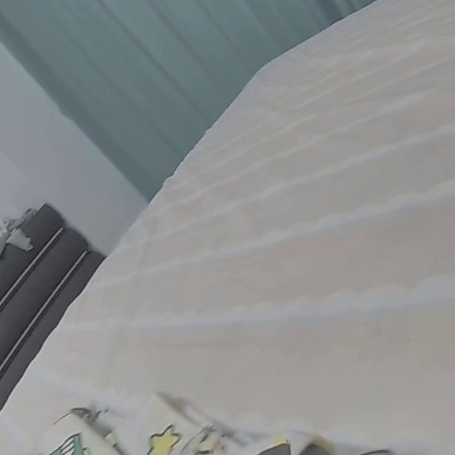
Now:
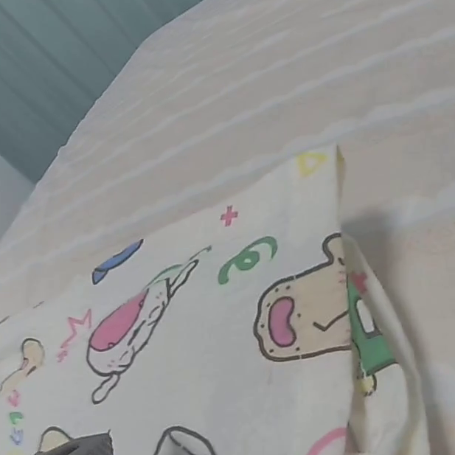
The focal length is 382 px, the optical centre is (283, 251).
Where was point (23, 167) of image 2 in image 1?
[137, 181]
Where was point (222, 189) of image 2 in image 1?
[336, 323]
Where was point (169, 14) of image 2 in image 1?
[287, 42]
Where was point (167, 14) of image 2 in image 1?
[284, 41]
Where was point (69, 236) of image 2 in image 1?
[159, 306]
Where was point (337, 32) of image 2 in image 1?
out of view
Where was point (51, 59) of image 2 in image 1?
[169, 78]
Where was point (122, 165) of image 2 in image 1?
[224, 232]
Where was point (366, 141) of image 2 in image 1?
out of view
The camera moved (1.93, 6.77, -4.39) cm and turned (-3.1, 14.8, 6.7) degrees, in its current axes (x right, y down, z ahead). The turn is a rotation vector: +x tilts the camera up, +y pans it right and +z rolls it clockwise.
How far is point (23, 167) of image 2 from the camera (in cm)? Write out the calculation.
Same point in image 1: (137, 181)
Lens distortion: too large to triangulate
Estimated depth: about 195.8 cm
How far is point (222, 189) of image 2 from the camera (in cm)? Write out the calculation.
Same point in image 1: (336, 323)
Lens distortion: small
Without the rotation = (336, 323) rotated by (3.1, -14.8, -6.7) degrees = (244, 301)
Parallax in y = 301 - 189 = 112 px
Pixels from centre = 301 - 251 = 50 px
Depth = (focal length * move down - pixels from centre * move ahead) / parallax = (382 * 6.77 - 50 * (-4.39)) / 112 = (2586.14 - (-219.5)) / 112 = 2805.64 / 112 = 25.1 cm
